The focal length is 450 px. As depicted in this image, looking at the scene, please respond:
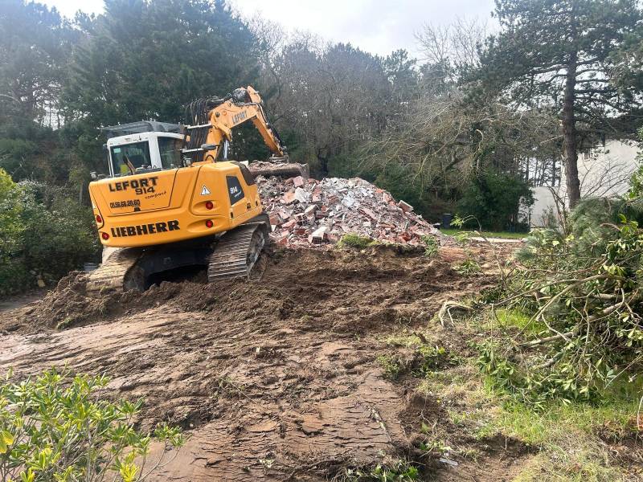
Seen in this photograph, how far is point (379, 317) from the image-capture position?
4.85 metres

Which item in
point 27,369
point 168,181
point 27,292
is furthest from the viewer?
point 27,292

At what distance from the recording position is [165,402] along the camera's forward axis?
3092mm

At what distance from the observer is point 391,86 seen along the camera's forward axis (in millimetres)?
26922

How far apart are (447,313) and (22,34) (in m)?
27.9

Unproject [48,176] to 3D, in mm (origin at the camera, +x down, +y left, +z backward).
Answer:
(-2927, 12343, -20562)

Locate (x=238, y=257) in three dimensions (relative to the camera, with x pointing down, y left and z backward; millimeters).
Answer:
(230, 1163, -6355)

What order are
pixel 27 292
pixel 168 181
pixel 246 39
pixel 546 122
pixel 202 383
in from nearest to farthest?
pixel 202 383 < pixel 168 181 < pixel 27 292 < pixel 546 122 < pixel 246 39

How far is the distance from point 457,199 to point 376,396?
2181 centimetres

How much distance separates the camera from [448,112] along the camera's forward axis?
1880 centimetres

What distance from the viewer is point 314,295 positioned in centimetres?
586

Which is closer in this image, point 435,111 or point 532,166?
point 435,111

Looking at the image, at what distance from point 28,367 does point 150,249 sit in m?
3.16

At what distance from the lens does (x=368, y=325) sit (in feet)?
15.3

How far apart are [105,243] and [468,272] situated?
5280 millimetres

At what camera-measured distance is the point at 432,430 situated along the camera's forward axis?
2855 mm

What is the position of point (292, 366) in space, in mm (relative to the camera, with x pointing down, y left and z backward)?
(1005, 228, -3633)

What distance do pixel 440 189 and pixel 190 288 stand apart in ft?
63.6

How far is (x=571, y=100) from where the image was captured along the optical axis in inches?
598

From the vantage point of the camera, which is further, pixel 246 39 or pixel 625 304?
pixel 246 39

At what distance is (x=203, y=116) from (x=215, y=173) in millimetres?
2548

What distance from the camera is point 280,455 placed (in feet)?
8.15
